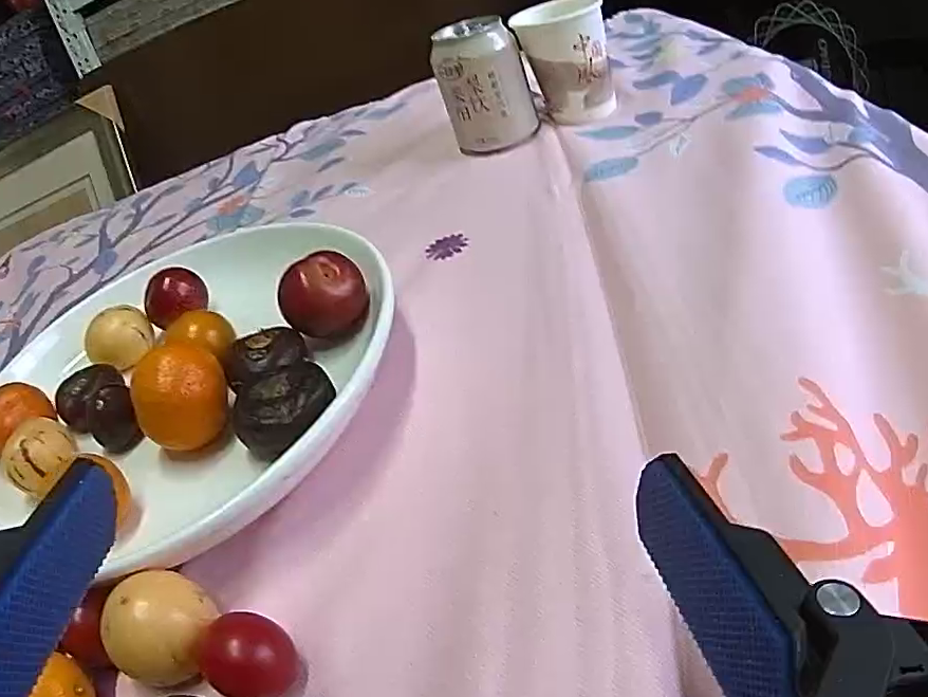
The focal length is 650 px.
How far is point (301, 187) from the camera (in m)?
0.53
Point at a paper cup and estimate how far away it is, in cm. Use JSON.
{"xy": [567, 57], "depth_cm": 42.9}
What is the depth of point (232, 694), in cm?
16.2
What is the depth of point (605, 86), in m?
0.44
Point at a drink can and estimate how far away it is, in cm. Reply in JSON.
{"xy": [483, 83], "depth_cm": 43.8}
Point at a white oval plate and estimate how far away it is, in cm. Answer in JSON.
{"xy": [268, 493], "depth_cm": 20.5}
